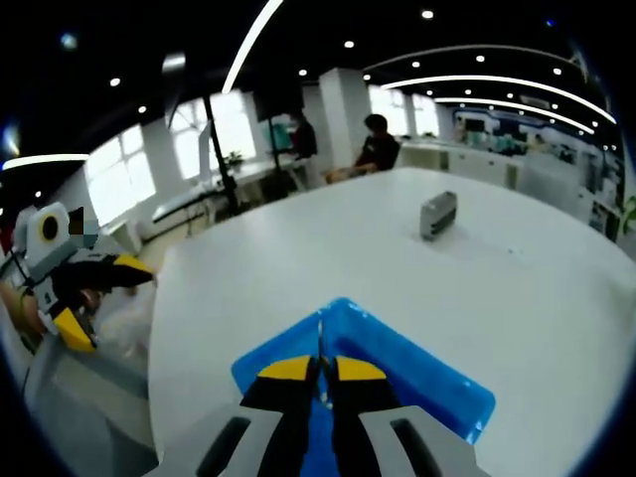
### The blue container near 427,383 is how far from the camera (centimetres)?
12.5

### How much distance lies between the point at 222,214 and the blue container near 427,383, point to point (centimetres)?
228.4

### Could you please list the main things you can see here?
I can see a white table, a blue tray, a small grey object, grippers with yellow tips, seated people, windows and ceiling lights.

### depth check: the point at 474,316 beyond the point at 417,287? Return a boolean.
False

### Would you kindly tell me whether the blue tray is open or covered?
The blue tray is open at the top.

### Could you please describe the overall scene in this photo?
A gripper with yellow-tipped fingers reaches over a white table in a bright, open office with a dark ceiling. A blue tray lies beneath the fingers and a small grey object rests farther back on the table. Another robotic gripper is visible at the left, and people are seated in the background.

### what depth is the point at 428,98 at
Answer in centimetres.
460.5

